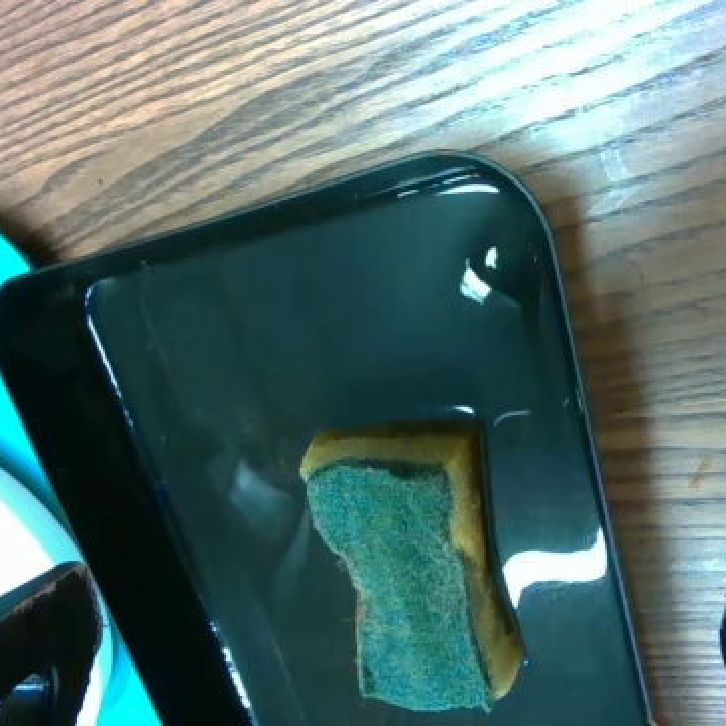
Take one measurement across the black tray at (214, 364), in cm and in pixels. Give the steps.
True span ≈ 18.3 cm
Opposite edges: (73, 535), (589, 428)
Apparent span = √((589 − 73)² + (535 − 428)²) = 527 px
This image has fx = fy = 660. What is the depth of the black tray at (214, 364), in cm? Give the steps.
Depth = focal length × true span ÷ apparent span = 660 × 18.3 ÷ 527 = 22.9 cm
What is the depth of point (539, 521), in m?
0.215
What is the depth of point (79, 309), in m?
0.241
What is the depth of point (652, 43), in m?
0.163
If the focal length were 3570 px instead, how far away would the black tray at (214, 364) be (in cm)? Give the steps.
Depth = focal length × true span ÷ apparent span = 3570 × 18.3 ÷ 527 = 124.0 cm
